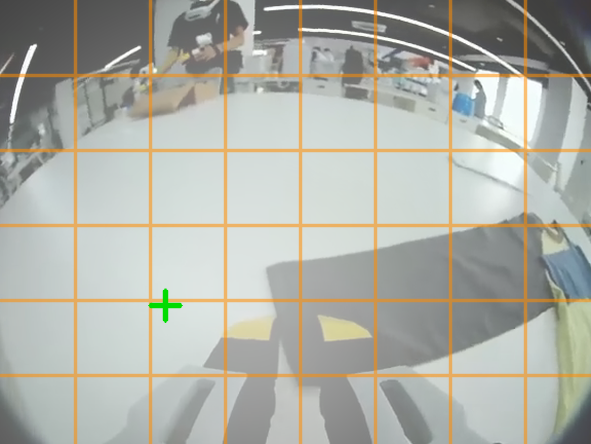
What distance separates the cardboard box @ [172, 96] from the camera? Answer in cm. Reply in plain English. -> Approximately 63.2 cm.
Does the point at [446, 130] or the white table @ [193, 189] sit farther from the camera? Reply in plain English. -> I think the point at [446, 130].
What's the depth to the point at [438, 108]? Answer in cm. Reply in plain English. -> The camera is 164.6 cm from the point at [438, 108].
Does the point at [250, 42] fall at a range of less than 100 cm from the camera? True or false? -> false
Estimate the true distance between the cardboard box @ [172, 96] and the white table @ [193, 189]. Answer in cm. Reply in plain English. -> Around 67.7 cm, point to point.
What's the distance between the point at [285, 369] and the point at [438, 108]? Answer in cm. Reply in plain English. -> Best guess: 246.1 cm.
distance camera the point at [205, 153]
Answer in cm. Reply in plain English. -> Somewhere near 32.9 cm.
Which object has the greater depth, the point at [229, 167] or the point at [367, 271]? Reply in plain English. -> The point at [229, 167], I'd say.
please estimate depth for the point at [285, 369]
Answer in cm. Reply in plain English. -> It's 10.6 cm away.
